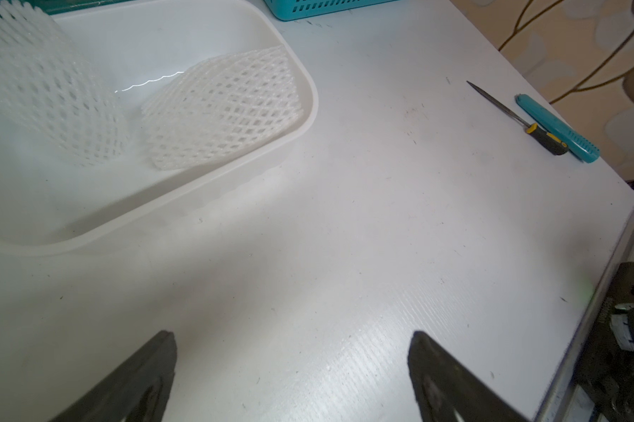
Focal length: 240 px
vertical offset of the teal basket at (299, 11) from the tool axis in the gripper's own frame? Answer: Up by 6.5 in.
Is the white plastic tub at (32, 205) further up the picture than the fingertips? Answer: Yes.
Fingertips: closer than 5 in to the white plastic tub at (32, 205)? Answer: No.
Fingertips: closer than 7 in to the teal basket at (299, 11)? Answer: No.
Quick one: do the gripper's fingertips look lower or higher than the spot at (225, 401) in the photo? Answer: Higher.
